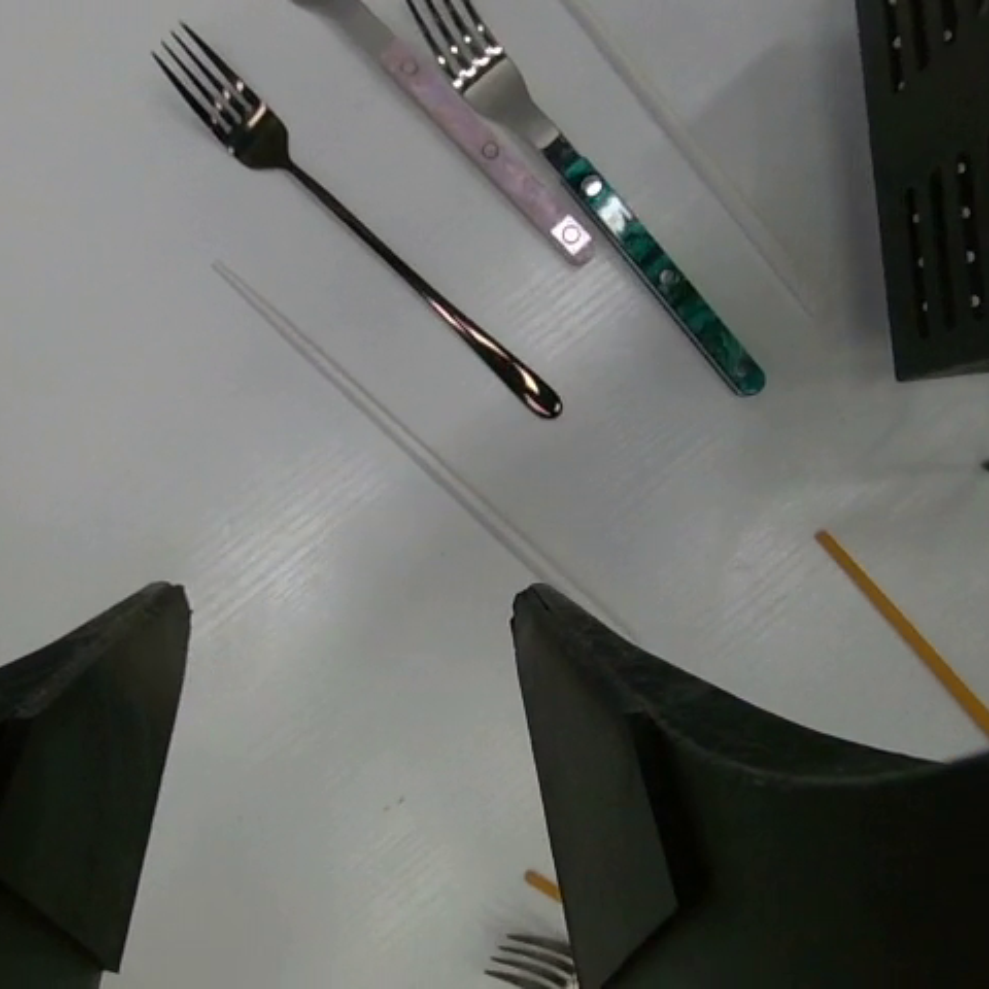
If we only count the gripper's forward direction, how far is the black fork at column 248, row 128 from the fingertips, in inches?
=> 9.5
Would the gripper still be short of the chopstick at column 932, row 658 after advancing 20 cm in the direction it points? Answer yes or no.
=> no
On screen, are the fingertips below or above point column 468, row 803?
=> above
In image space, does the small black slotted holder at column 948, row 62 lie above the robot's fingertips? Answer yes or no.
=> yes
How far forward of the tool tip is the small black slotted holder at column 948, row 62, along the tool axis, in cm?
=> 16.4
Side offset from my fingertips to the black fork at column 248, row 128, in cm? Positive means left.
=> 4.7
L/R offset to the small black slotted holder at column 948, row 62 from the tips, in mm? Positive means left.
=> -172
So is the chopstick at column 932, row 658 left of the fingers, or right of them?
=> right
